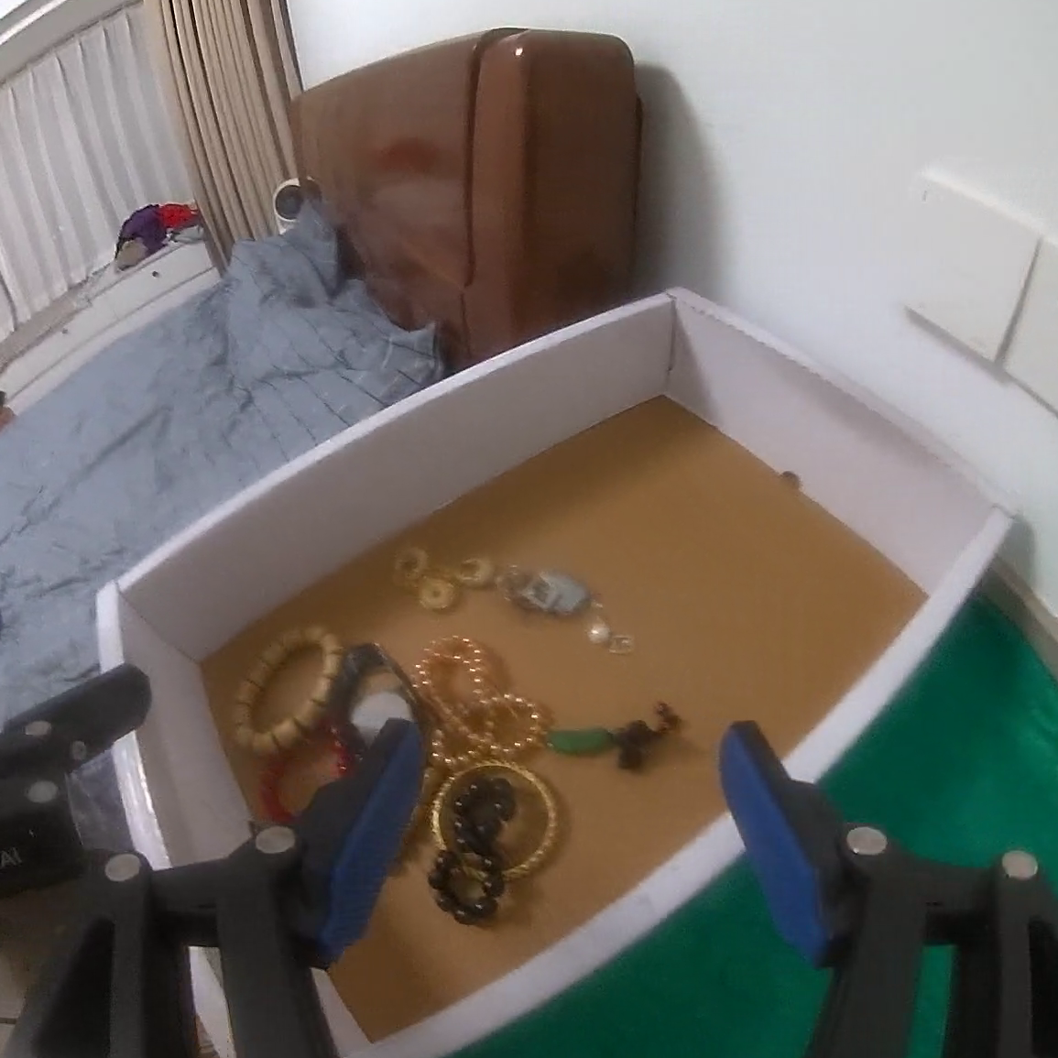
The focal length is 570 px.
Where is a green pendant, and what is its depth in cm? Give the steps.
Location: (566, 738)
Edges: (548, 743), (612, 740)
Apparent span = √((612 − 548)² + (743 − 740)²) = 64 px
Physical span ≈ 3.5 cm
Depth = focal length × physical span ÷ apparent span = 570 × 3.5 ÷ 64 = 31.2 cm
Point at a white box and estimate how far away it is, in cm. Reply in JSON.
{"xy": [866, 466], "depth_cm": 34.2}
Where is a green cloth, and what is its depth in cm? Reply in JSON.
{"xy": [983, 759], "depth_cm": 27.0}
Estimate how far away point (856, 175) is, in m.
0.263
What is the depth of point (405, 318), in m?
0.861
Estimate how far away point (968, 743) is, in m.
0.278
